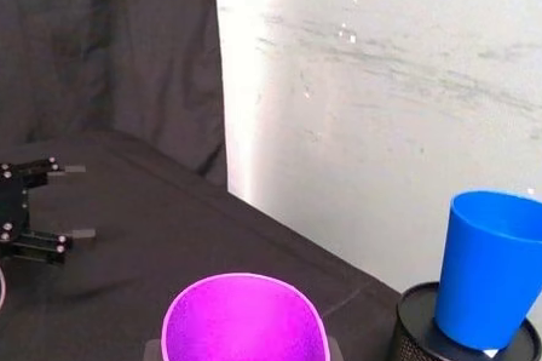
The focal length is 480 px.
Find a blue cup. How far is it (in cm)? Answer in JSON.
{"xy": [509, 241], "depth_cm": 24.2}
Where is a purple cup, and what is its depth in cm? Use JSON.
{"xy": [246, 354], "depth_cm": 17.6}
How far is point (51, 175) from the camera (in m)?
0.436
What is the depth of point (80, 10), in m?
0.794
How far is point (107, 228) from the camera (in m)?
0.580
